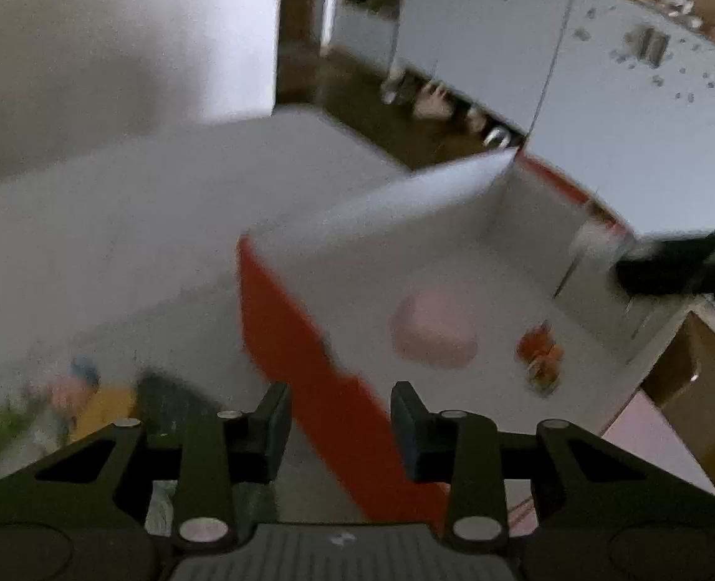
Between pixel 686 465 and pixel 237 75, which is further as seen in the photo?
pixel 237 75

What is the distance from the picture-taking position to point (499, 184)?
41.6 cm

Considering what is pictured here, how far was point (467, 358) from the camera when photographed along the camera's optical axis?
35.3 cm

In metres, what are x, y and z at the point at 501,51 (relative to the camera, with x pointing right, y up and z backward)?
(0.665, 1.082, -1.854)

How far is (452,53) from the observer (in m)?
2.086

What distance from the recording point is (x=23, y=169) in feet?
3.122

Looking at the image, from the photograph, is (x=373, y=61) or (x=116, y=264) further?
(x=373, y=61)

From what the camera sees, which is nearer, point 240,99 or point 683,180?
point 240,99

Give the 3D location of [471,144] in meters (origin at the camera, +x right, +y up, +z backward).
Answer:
(0.570, 0.722, -2.192)

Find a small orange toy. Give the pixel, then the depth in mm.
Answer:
[537,350], 358 mm

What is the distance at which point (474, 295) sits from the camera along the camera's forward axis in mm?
408

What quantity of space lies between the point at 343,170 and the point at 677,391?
441mm

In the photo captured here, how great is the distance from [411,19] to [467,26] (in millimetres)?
398

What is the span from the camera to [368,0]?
2417 mm

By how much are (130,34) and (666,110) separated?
1.772m

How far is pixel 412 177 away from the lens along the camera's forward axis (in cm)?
33.8

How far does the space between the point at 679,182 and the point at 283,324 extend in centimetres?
179.8

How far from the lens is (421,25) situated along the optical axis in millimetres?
2152
